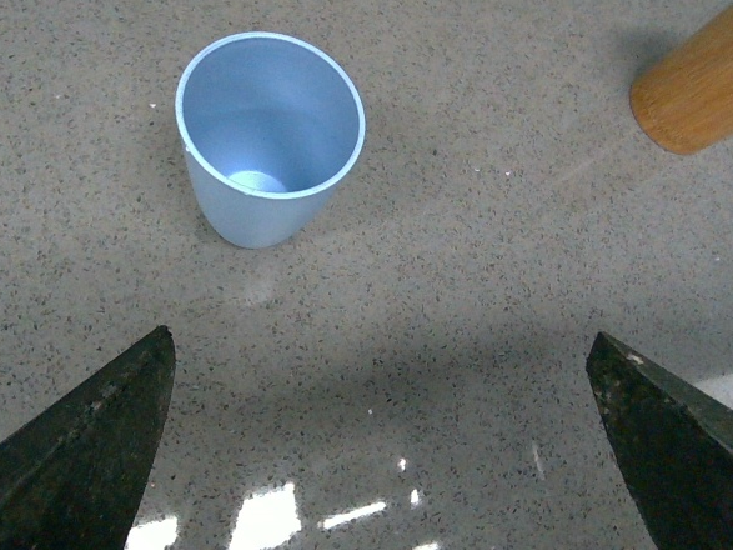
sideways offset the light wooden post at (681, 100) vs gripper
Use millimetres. 251 mm right.
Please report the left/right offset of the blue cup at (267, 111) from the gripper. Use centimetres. 4.4 cm left.
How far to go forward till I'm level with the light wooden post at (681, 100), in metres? 0.299 m.
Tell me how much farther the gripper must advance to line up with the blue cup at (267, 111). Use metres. 0.184 m.
